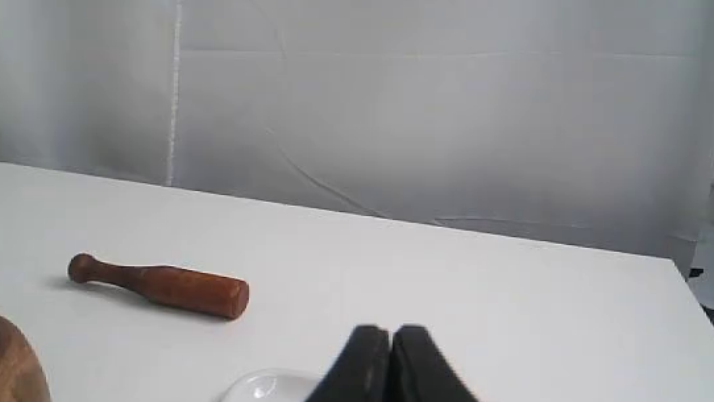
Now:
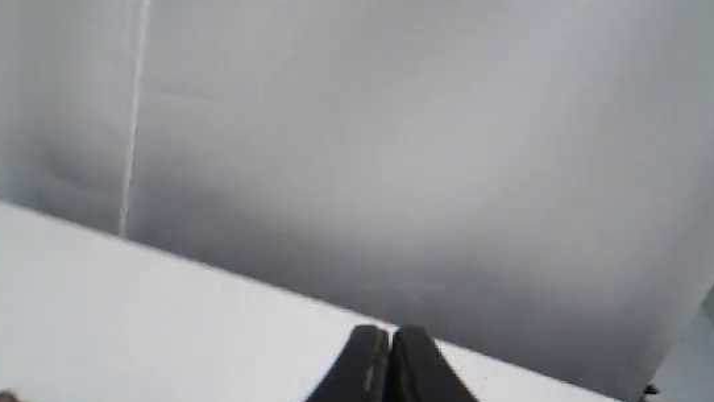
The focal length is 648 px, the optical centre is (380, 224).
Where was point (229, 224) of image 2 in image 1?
[264, 171]
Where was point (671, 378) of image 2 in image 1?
out of view
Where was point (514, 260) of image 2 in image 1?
[535, 147]
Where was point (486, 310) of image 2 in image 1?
[519, 210]
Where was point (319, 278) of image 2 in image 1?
[355, 213]
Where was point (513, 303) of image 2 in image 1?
[543, 196]
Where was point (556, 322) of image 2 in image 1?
[588, 207]
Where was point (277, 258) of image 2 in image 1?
[312, 199]
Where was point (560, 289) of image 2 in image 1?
[584, 169]
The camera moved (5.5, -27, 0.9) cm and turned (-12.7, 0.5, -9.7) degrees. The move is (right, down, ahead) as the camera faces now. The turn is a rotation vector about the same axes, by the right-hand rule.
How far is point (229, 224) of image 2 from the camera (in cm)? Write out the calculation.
Same point in image 1: (264, 171)
Lens distortion: small
Corrected for the turn = (264, 171) rotated by (12.7, -0.5, 9.7) degrees = (276, 1)
Disparity in y = 1 - 224 = -223 px
Pixels from centre = 1 - 224 = -223 px
Depth = (focal length * move down - pixels from centre * move ahead) / disparity = (648 * (-27) - (-223) * 0.9) / (-223) = (-17496 - (-200.7)) / (-223) = -17295.3 / (-223) = 77.6 cm
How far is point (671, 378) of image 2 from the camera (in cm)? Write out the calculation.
Same point in image 1: out of view, so can't triangulate
Estimated depth ~ 101.1 cm
